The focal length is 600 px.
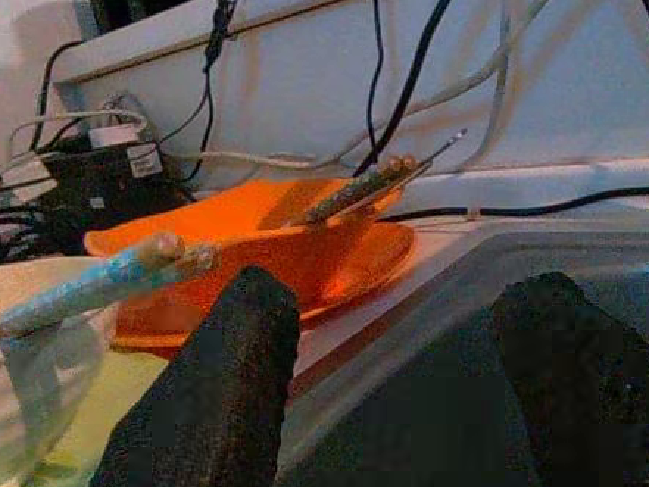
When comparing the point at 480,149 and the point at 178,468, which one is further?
the point at 480,149

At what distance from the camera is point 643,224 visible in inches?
14.39

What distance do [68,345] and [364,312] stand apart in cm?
16.6

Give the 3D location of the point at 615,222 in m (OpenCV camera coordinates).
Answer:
(0.192, -0.014, 0.379)

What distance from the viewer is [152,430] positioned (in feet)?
0.216

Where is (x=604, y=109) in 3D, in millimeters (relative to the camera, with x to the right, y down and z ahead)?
(187, -90, 387)

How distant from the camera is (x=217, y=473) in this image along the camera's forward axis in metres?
0.061

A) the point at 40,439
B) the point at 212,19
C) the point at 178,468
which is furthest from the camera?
the point at 212,19

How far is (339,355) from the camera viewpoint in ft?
0.937

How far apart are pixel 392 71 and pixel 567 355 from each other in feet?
1.367

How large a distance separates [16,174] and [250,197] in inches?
12.69

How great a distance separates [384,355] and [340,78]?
295 mm

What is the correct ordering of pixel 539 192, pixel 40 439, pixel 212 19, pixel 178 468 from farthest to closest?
pixel 212 19 → pixel 539 192 → pixel 40 439 → pixel 178 468

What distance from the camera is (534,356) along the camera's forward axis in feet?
0.290

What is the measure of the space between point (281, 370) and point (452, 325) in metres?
0.225

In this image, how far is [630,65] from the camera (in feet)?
1.196

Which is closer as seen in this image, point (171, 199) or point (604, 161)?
point (604, 161)

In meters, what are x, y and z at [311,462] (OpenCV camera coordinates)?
(-0.005, 0.083, 0.223)

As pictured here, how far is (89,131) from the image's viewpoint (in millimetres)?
663

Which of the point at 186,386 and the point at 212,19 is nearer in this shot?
the point at 186,386

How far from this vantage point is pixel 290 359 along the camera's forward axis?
9.4cm

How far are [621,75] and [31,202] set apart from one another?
560mm

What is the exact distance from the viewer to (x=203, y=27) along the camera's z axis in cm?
58.4
